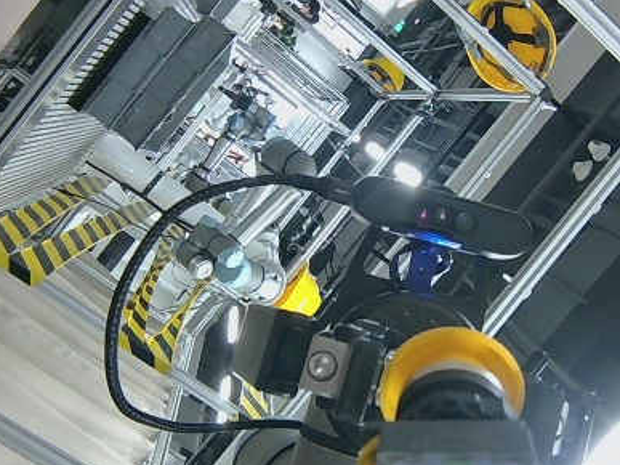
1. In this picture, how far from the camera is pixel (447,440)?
about 0.5 feet
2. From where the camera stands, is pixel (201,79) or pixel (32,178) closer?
pixel (201,79)
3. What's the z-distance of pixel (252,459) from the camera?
about 1.8 feet
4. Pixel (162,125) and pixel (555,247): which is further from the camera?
pixel (162,125)
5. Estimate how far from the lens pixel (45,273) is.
about 6.9 feet
